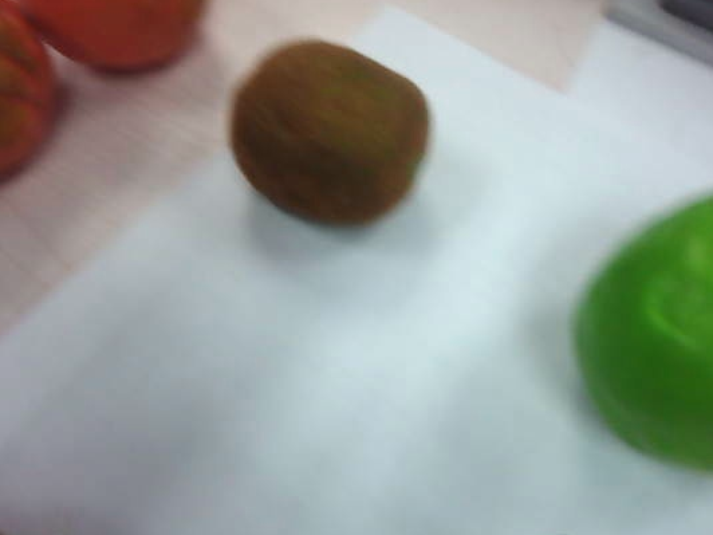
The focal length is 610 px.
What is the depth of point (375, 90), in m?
0.195
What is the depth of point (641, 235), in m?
0.168
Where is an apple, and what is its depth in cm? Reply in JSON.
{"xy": [698, 327], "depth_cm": 14.2}
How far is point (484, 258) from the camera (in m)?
0.226
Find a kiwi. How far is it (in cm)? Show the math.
Location: (331, 130)
Endpoints: (234, 97), (417, 170)
Size in pixels = sqrt((417 - 234)^2 + (170 - 97)^2) = 197 px
Actual size ≈ 6.6 cm
Depth = focal length * actual size / size in pixels = 610 * 6.6 / 197 = 20.4 cm
